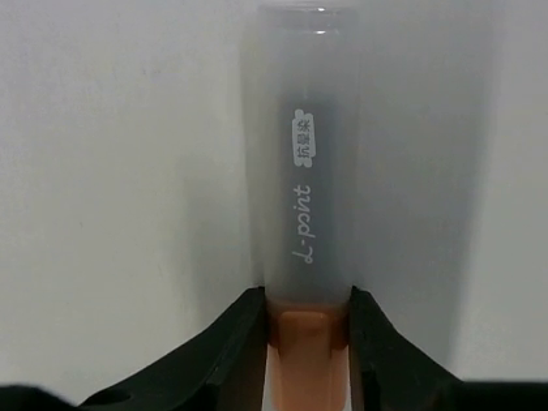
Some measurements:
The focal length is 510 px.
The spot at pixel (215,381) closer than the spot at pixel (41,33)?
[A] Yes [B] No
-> A
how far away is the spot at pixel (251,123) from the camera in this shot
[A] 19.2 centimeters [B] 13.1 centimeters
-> B
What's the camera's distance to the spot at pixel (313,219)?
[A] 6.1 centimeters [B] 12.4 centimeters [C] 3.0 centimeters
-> B
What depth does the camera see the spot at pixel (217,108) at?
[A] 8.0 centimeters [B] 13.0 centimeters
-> B
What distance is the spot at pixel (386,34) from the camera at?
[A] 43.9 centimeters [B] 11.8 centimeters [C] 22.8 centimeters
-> B
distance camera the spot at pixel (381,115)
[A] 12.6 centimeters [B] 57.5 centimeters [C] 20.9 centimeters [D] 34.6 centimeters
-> A
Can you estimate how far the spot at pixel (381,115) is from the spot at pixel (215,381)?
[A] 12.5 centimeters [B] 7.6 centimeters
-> B
